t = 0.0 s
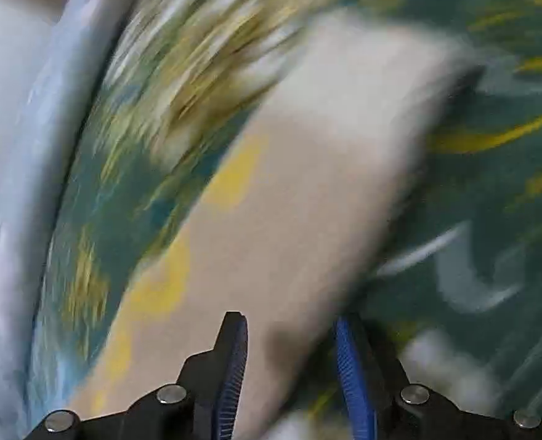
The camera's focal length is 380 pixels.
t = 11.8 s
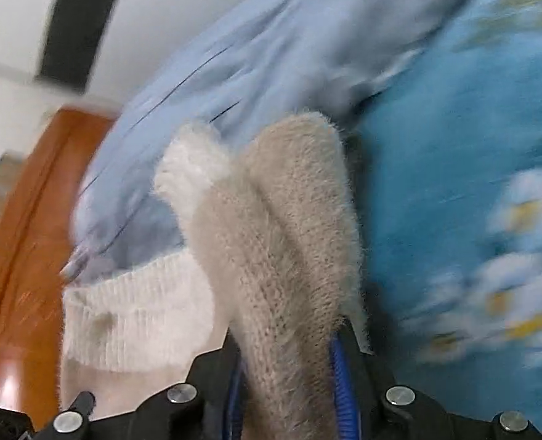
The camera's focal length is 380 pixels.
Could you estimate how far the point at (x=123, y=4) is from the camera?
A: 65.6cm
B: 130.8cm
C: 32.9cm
B
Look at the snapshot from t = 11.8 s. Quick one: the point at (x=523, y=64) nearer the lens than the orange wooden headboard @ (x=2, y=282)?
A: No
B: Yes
B
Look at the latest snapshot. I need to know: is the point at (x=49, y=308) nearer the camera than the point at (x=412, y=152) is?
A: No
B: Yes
A
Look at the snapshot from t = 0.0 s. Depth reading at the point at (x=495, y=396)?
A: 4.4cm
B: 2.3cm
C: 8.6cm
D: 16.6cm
C
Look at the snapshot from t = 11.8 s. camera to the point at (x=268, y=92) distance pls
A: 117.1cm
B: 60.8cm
B
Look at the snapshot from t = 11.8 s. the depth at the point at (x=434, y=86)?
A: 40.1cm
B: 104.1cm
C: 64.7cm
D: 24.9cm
A
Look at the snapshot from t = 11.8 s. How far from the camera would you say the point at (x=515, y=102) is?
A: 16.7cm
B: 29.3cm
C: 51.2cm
B
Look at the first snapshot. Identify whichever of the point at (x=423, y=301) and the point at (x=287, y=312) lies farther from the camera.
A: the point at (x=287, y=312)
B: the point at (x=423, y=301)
A
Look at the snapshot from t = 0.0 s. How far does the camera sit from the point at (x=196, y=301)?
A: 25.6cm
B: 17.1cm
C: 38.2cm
B
